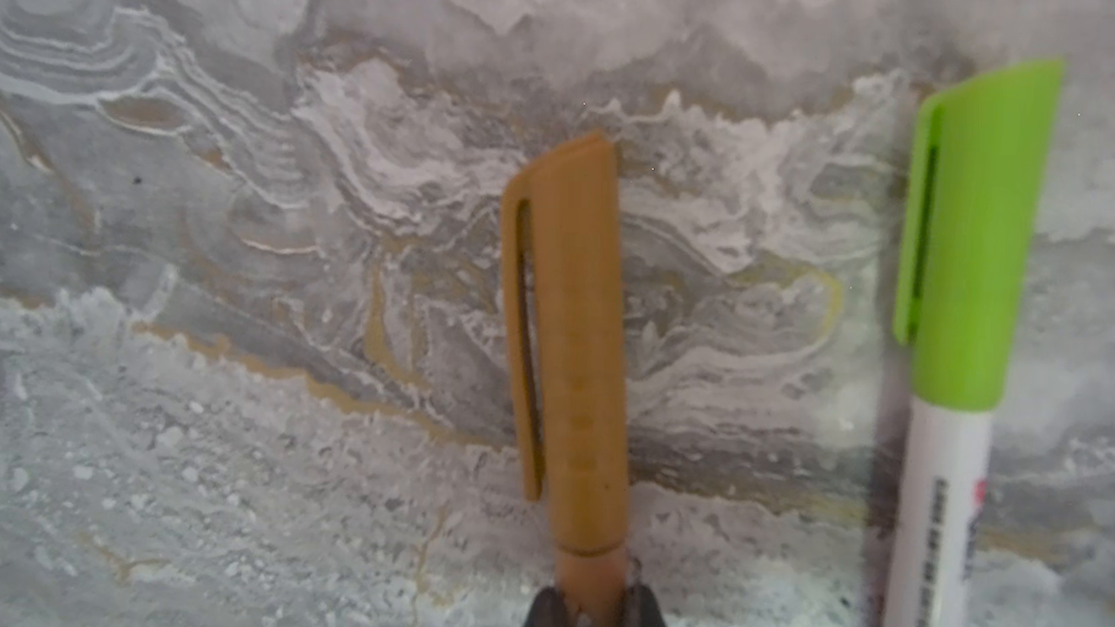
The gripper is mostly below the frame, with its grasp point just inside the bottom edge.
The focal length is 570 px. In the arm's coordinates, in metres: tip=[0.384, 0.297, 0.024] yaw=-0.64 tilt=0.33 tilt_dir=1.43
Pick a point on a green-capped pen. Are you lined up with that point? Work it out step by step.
Green-capped pen: at (962, 294)
Going straight down, the gripper lands at: (587, 620)
Offset right in the picture ≈ 0.050 m
Offset up in the picture ≈ 0.053 m
Picture right, in the arm's axes = (cos(yaw), sin(yaw)) = (cos(-0.64), sin(-0.64)) = (0.802, -0.597)
Picture up, in the arm's axes = (-sin(yaw), cos(yaw)) = (0.597, 0.802)
Move = offset right * picture right + offset up * picture up = 0.050 * (0.802, -0.597) + 0.053 * (0.597, 0.802) = (0.072, 0.013) m
Target = tip + move = (0.384, 0.297) + (0.072, 0.013) = (0.456, 0.310) m
Distance to move = sqrt(0.072^2 + 0.013^2) = 0.073 m
Lined up (within 0.02 m)? 0.073 >= 0.02, so no
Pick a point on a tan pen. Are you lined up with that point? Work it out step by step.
Tan pen: at (571, 348)
Going straight down, the gripper lands at: (587, 620)
Offset right in the picture ≈ -0.001 m
Offset up in the picture ≈ 0.045 m
Picture right, in the arm's axes = (cos(yaw), sin(yaw)) = (cos(-0.64), sin(-0.64)) = (0.802, -0.597)
Picture up, in the arm's axes = (-sin(yaw), cos(yaw)) = (0.597, 0.802)
Move = offset right * picture right + offset up * picture up = -0.001 * (0.802, -0.597) + 0.045 * (0.597, 0.802) = (0.026, 0.037) m
Target = tip + move = (0.384, 0.297) + (0.026, 0.037) = (0.410, 0.334) m
Distance to move = sqrt(0.026^2 + 0.037^2) = 0.045 m
Lined up (within 0.02 m)? 0.045 >= 0.02, so no
